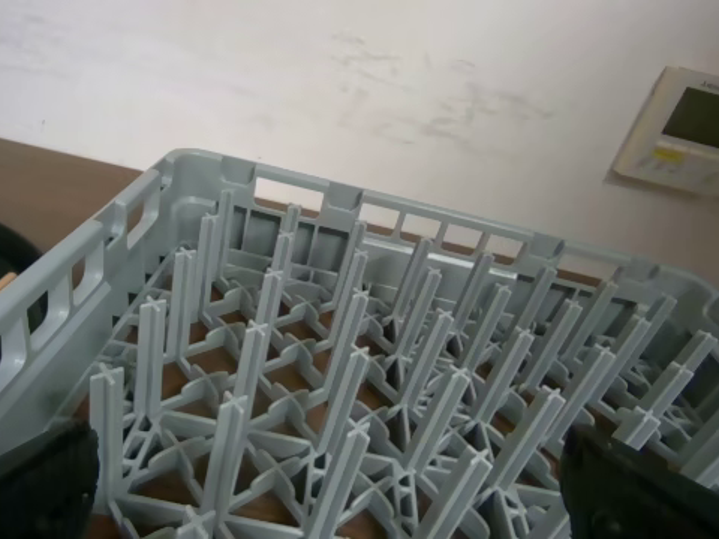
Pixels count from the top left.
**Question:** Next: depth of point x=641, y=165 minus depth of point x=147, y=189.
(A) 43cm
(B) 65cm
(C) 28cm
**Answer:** C

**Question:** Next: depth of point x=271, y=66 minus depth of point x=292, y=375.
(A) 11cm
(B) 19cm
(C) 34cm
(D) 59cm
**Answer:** B

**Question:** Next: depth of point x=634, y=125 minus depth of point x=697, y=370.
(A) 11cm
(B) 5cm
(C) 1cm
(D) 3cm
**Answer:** A

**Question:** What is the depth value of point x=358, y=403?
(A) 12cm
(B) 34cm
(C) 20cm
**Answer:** B

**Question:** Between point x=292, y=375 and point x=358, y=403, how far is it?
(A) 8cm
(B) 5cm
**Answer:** B

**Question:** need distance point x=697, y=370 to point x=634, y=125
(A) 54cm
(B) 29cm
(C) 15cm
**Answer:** B

